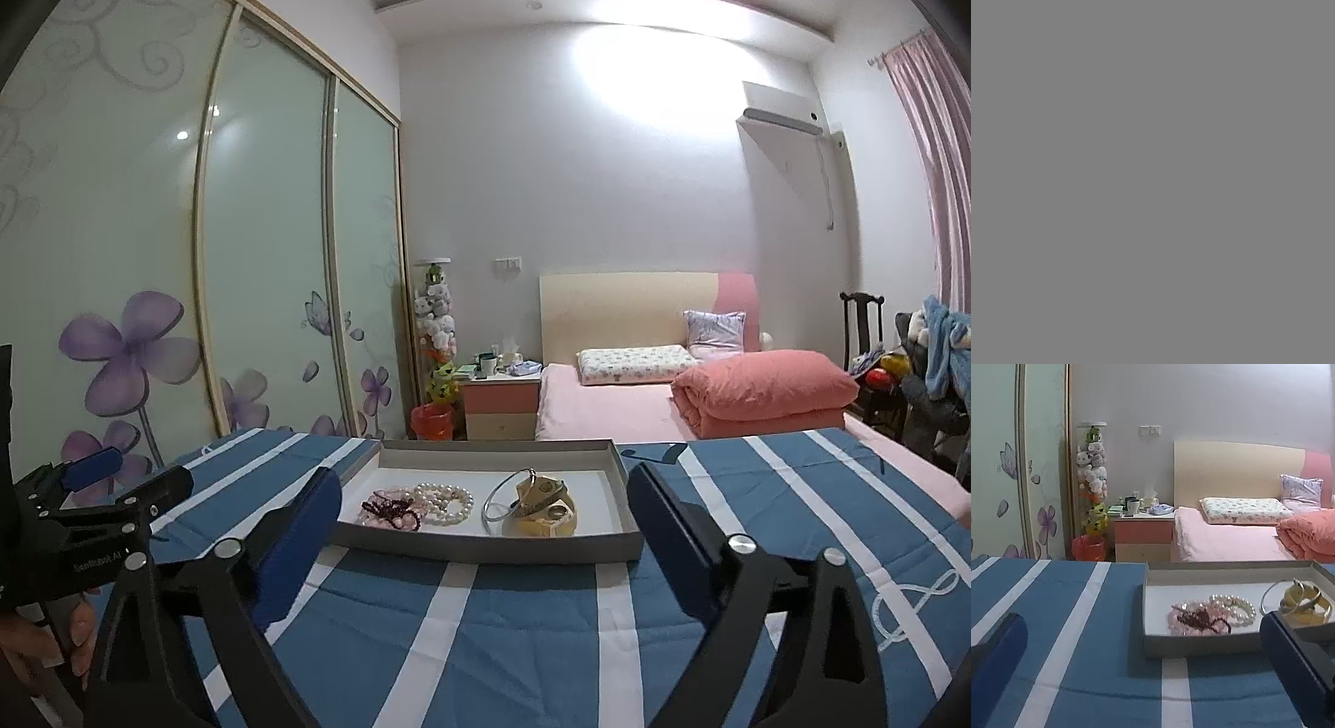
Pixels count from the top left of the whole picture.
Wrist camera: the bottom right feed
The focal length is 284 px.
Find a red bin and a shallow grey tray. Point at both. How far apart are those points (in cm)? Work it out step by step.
Red bin: at (1089, 548), depth ~ 205.7 cm
Shallow grey tray: at (1192, 645), depth ~ 29.2 cm
Difference across the image ~ 46.2 cm
Depth difference = 205.7 - 29.2 = 176.5 cm
Straight-line distance = sqrt(difference across the image**2 + depth difference**2) = sqrt(46.2**2 + 176.5**2) = 182.4 cm
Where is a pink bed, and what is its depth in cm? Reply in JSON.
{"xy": [1261, 537], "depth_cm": 166.5}
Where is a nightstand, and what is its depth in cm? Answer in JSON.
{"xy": [1143, 537], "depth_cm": 212.2}
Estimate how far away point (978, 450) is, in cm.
108.0
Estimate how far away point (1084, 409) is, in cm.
220.9
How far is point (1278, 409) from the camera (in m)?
2.11
